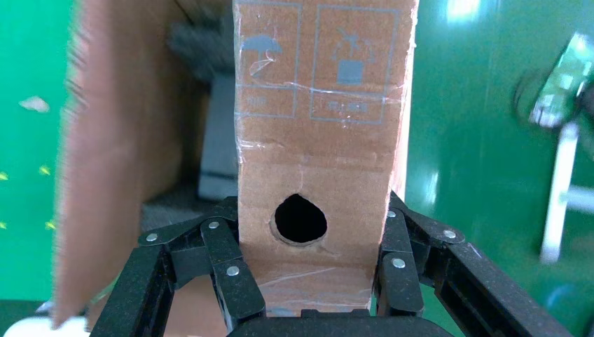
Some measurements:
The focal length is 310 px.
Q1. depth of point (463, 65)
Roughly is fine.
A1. Approximately 50 centimetres

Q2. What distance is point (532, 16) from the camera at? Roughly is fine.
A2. Approximately 49 centimetres

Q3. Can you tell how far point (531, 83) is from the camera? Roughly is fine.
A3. Approximately 51 centimetres

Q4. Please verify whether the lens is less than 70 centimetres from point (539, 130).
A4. Yes

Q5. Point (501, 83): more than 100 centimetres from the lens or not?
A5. No

